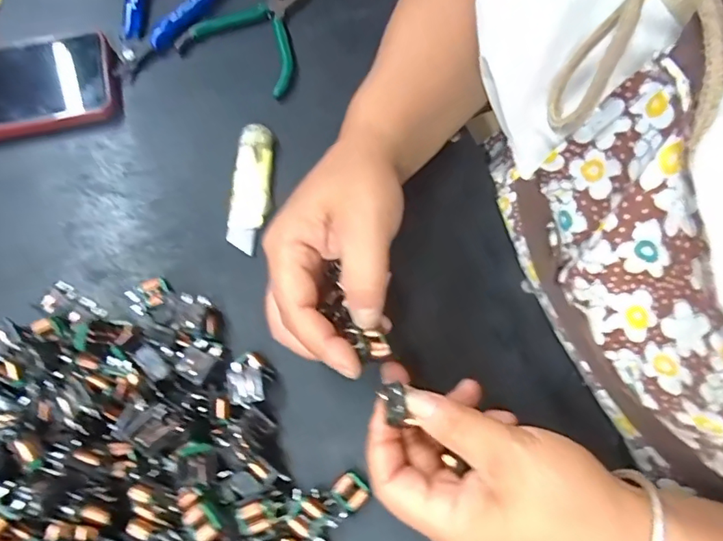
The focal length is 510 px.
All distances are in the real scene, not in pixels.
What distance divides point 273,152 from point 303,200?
12.0 centimetres

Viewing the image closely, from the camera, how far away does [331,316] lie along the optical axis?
0.265m

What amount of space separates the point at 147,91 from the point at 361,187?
8.94 inches

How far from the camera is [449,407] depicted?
237mm

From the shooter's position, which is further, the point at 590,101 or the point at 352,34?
the point at 352,34

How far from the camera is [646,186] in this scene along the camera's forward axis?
19.9 cm

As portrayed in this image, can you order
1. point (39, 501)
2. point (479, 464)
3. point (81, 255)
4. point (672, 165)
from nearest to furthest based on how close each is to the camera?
point (672, 165), point (479, 464), point (39, 501), point (81, 255)

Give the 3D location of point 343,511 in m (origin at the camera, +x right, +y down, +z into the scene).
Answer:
(-0.010, 0.131, 0.273)

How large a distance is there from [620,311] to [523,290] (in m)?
0.097

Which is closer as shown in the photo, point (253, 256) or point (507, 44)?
point (507, 44)

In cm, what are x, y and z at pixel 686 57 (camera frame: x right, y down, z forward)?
(11.6, -7.6, 18.4)

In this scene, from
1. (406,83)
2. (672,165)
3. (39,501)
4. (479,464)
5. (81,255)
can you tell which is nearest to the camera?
(672,165)

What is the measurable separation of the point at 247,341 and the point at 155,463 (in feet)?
0.280

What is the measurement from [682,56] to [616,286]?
0.095m

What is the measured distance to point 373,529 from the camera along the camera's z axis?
28.2cm

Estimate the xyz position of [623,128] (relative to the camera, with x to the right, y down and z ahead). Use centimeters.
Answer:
(10.8, -5.9, 21.2)

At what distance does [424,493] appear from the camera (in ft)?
0.730

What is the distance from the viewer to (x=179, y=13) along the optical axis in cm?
39.4

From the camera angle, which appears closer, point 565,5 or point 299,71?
point 565,5

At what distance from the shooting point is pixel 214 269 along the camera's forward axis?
334 millimetres

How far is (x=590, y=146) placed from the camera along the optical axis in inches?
8.94

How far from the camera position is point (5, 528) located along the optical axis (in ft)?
0.769

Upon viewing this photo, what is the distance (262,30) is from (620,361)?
1.151 ft
